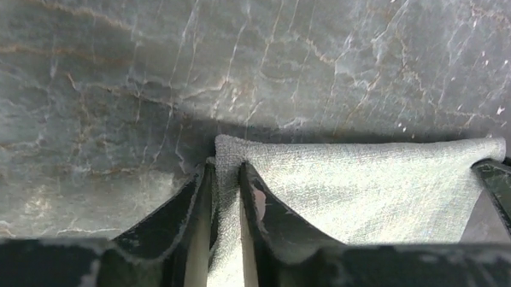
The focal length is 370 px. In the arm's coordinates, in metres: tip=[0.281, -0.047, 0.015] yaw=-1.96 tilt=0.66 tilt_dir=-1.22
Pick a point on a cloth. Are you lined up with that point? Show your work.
Cloth: at (380, 193)
Where the gripper would land if lowered vertically: (218, 167)
Offset right in the picture ≈ 0.118 m
Offset up in the picture ≈ -0.060 m
Picture right, in the arm's axes = (cos(yaw), sin(yaw)) = (cos(-1.96), sin(-1.96)) = (-0.379, -0.925)
Picture up, in the arm's axes = (-sin(yaw), cos(yaw)) = (0.925, -0.379)
Move = offset right × picture right + offset up × picture up = 0.118 × (-0.379, -0.925) + (-0.060) × (0.925, -0.379) = (-0.100, -0.086) m
New position = tip + move = (0.281, -0.047) + (-0.100, -0.086) = (0.181, -0.133) m
Distance to move = √((-0.100)² + (-0.086)²) = 0.132 m
Lined up (within 0.02 m)? 0.132 ≥ 0.02, so no
